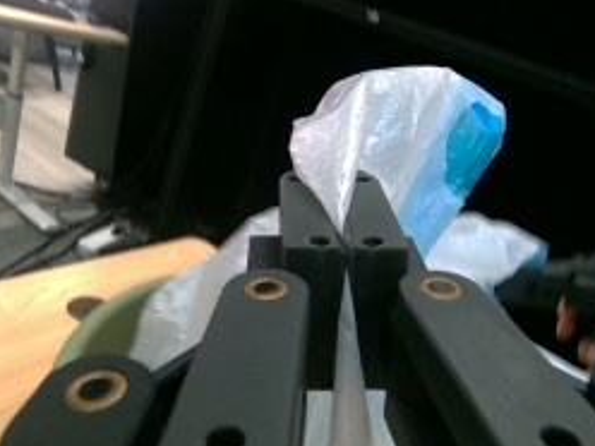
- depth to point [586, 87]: 1.07m
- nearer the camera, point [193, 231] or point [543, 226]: point [543, 226]
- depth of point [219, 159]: 1.73m
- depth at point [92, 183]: 2.34m
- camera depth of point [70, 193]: 2.17m
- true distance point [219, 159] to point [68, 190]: 0.85m
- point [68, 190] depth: 2.19m
